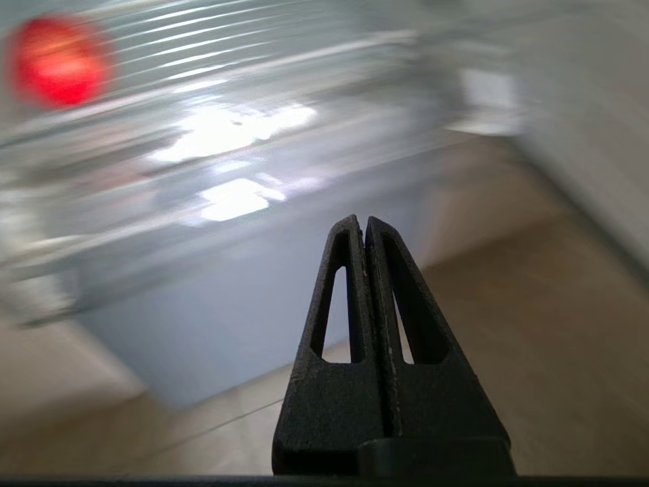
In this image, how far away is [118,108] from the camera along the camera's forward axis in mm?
495

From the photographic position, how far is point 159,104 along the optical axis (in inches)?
19.85

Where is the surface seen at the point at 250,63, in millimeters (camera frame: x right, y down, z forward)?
(-87, -211, 513)

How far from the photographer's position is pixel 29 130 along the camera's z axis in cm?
48.0

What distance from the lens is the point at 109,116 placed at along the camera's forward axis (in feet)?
1.622

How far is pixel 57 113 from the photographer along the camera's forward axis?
48.4 centimetres

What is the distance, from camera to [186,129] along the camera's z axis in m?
0.516

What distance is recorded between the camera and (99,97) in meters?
0.488

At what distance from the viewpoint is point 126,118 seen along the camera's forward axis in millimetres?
499

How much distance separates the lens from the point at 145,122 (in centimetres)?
50.6
